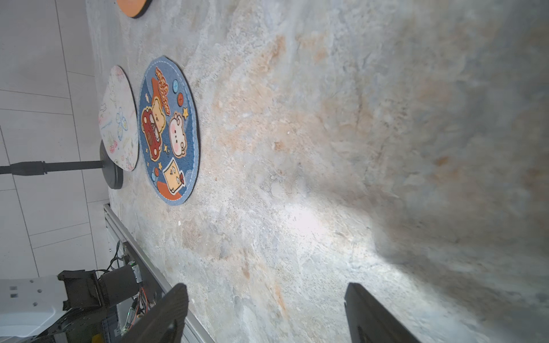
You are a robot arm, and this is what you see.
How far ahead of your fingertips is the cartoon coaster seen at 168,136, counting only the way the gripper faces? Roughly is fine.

8 inches

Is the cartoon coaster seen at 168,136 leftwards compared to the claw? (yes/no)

Yes

